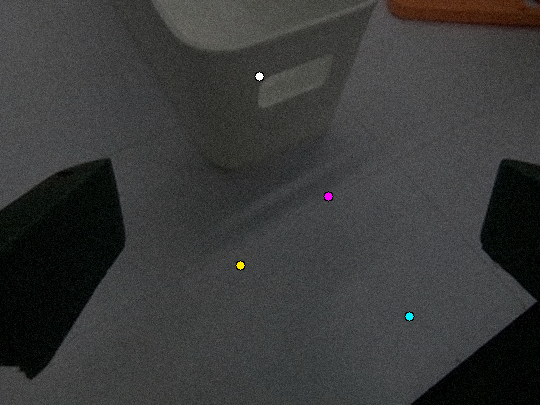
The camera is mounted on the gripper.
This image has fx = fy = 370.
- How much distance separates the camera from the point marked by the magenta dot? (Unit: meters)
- 0.213 m
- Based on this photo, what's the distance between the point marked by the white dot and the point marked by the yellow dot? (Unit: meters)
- 0.094 m
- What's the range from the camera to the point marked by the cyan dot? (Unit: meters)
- 0.181 m
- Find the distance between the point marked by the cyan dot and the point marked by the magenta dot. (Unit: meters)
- 0.077 m
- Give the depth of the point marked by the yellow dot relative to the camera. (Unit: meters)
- 0.190 m
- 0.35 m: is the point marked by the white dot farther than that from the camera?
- no
